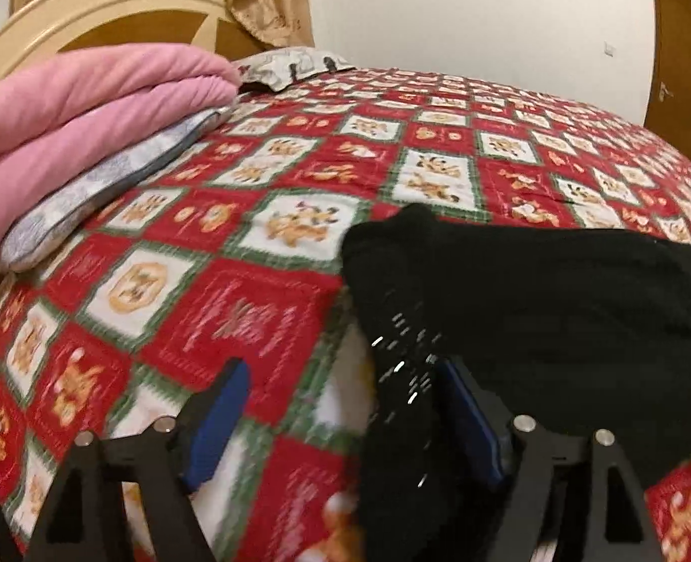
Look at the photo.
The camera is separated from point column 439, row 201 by 24.9cm.
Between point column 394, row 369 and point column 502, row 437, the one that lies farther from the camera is point column 394, row 369.
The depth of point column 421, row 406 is 9.7cm.
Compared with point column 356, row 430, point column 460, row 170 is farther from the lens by 17.8cm.
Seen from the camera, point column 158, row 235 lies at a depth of 23.1cm.
